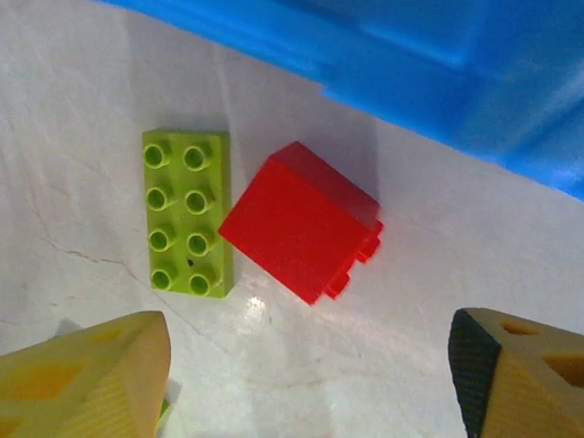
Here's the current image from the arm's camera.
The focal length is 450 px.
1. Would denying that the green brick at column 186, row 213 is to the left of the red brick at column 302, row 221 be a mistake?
yes
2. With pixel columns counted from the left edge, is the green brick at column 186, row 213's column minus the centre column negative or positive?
negative
